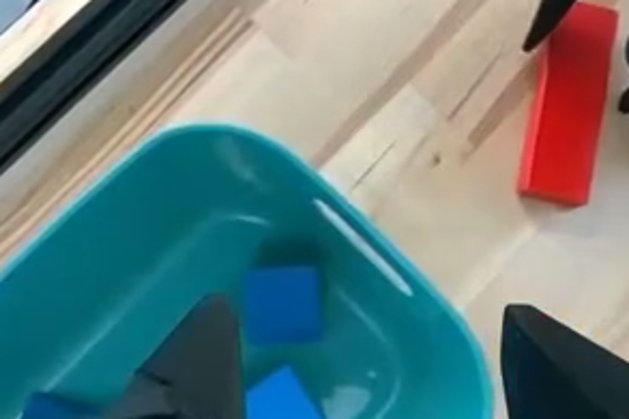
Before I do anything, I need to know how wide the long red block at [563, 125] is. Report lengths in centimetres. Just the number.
3.2

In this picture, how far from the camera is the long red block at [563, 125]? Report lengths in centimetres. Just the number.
30.6

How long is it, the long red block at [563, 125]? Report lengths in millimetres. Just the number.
91

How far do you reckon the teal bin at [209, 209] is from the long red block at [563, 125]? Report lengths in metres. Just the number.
0.157

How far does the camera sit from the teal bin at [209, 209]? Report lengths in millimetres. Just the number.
290

